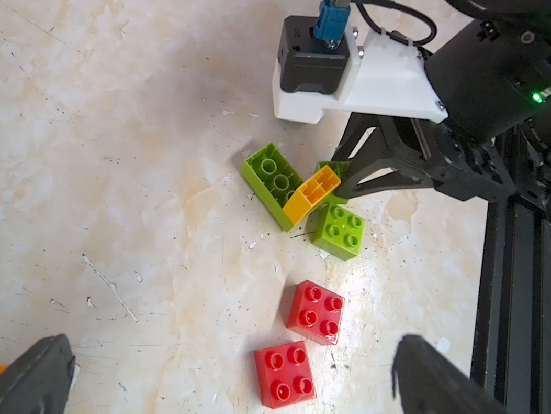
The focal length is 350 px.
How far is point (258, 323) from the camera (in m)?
0.256
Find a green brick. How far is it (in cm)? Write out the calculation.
Location: (339, 231)
Endpoints: (317, 226), (363, 238)
Span in the image = √((363 − 317)² + (238 − 226)²) = 48 px
Physical span ≈ 3.7 cm
Distance from the camera = focal length × physical span / span in the image = 350 × 3.7 / 48 = 27.0 cm
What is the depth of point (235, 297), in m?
0.260
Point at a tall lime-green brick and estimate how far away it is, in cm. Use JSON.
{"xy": [339, 165], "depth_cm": 27.1}
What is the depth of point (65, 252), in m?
0.249
